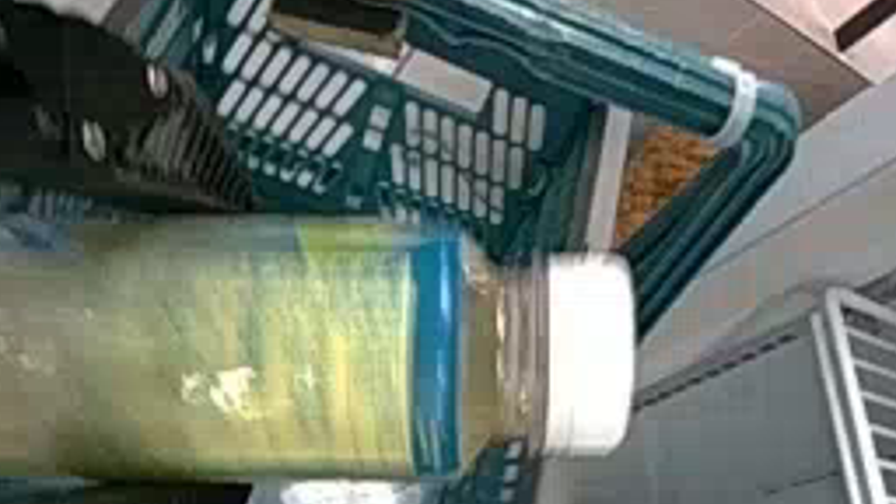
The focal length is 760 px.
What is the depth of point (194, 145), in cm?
16.2
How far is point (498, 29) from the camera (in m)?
0.154
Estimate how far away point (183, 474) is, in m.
0.156
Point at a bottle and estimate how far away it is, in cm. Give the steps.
Location: (246, 348)
Edge pixels: (250, 218), (250, 477)
Span in the image = 477 - 218 = 259 px
Physical span: about 5.2 cm
Distance from the camera = focal length * physical span / span in the image = 760 * 5.2 / 259 = 15.3 cm
